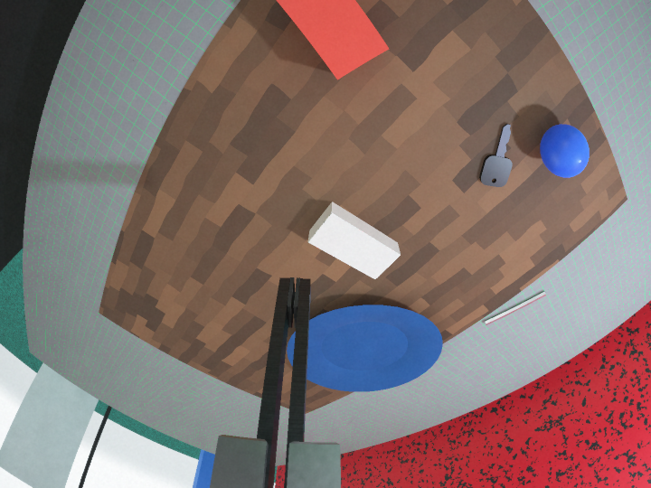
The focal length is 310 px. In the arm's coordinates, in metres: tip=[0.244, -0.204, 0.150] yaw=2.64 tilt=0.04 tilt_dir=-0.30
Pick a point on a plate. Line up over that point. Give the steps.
Plate: pixel (369, 348)
Spot straight below the gripper: (312, 191)
Error right in the image ≈ 0.068 m
Error up in the image ≈ -0.187 m
Image right, in the arm's axes = (cos(yaw), sin(yaw)) = (cos(2.64), sin(2.64)) = (-0.877, 0.481)
Image up, in the arm's axes = (-sin(yaw), cos(yaw)) = (-0.481, -0.877)
Move = error right × image right + error up × image up = 0.068 × (-0.877, 0.481) + (-0.187) × (-0.481, -0.877) = (0.030, 0.197) m
Goal = tip + move = (0.244, -0.204) + (0.030, 0.197) = (0.274, -0.007) m
Length of the move = √(0.030² + 0.197²) = 0.199 m
Lined up already (within 0.02 m)? 0.199 ≥ 0.02, so no
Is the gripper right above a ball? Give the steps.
Ball: pixel (564, 150)
Spot straight below the gripper: (312, 191)
Error right in the image ≈ 0.170 m
Error up in the image ≈ 0.068 m
Image right, in the arm's axes = (cos(yaw), sin(yaw)) = (cos(2.64), sin(2.64)) = (-0.877, 0.481)
Image up, in the arm's axes = (-sin(yaw), cos(yaw)) = (-0.481, -0.877)
Move = error right × image right + error up × image up = 0.170 × (-0.877, 0.481) + 0.068 × (-0.481, -0.877) = (-0.182, 0.022) m
Goal = tip + move = (0.244, -0.204) + (-0.182, 0.022) = (0.062, -0.182) m
Length of the move = √((-0.182)² + 0.022²) = 0.183 m
Lined up (within 0.02 m)? 0.183 ≥ 0.02, so no
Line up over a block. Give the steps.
Block: pixel (353, 241)
Spot straight below the gripper: (312, 191)
Error right in the image ≈ 0.033 m
Error up in the image ≈ -0.032 m
Image right, in the arm's axes = (cos(yaw), sin(yaw)) = (cos(2.64), sin(2.64)) = (-0.877, 0.481)
Image up, in the arm's axes = (-sin(yaw), cos(yaw)) = (-0.481, -0.877)
Move = error right × image right + error up × image up = 0.033 × (-0.877, 0.481) + (-0.032) × (-0.481, -0.877) = (-0.014, 0.044) m
Goal = tip + move = (0.244, -0.204) + (-0.014, 0.044) = (0.230, -0.160) m
Length of the move = √((-0.014)² + 0.044²) = 0.046 m
Lined up already (within 0.02 m)? 0.046 ≥ 0.02, so no
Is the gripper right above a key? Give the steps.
Key: pixel (497, 163)
Spot straight below the gripper: (312, 191)
Error right in the image ≈ 0.137 m
Error up in the image ≈ 0.039 m
Image right, in the arm's axes = (cos(yaw), sin(yaw)) = (cos(2.64), sin(2.64)) = (-0.877, 0.481)
Image up, in the arm's axes = (-sin(yaw), cos(yaw)) = (-0.481, -0.877)
Move = error right × image right + error up × image up = 0.137 × (-0.877, 0.481) + 0.039 × (-0.481, -0.877) = (-0.139, 0.032) m
Goal = tip + move = (0.244, -0.204) + (-0.139, 0.032) = (0.105, -0.172) m
Length of the move = √((-0.139)² + 0.032²) = 0.143 m
Lined up (within 0.02 m)? 0.143 ≥ 0.02, so no
